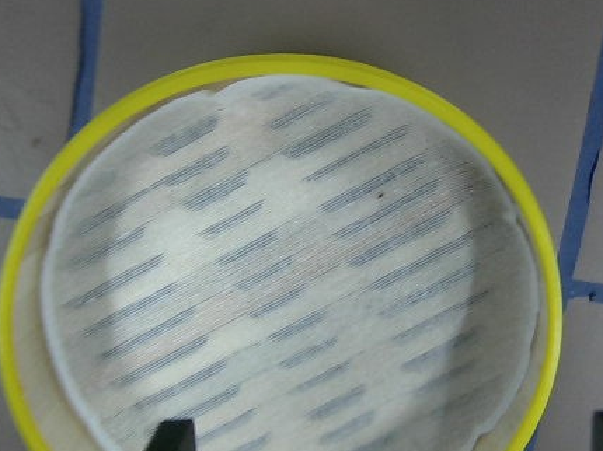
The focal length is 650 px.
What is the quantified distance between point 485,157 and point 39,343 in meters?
0.209

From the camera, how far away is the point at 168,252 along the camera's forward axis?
279mm

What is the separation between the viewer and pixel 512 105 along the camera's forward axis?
0.898 ft

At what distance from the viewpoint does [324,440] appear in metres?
0.294

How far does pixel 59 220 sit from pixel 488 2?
20.2cm

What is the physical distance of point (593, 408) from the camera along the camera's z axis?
1.010 feet

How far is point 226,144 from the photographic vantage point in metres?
0.269

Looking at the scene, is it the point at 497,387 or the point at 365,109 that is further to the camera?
the point at 497,387

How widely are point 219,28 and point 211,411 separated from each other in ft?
0.541

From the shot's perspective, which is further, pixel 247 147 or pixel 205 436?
pixel 205 436

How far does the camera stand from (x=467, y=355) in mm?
288

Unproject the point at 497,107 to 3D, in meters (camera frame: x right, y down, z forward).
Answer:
(0.085, -0.051, 0.273)

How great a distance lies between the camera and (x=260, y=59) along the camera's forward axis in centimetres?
25.8

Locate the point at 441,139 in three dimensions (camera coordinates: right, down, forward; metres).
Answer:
(0.059, -0.036, 0.268)

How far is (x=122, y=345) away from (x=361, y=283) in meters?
0.107

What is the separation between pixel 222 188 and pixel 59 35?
0.301 feet

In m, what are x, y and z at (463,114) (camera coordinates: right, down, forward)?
(0.069, -0.047, 0.270)

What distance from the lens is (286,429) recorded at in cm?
29.3

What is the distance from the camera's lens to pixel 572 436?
31.0 cm

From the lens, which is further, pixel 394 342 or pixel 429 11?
pixel 394 342

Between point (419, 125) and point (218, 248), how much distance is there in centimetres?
10.0
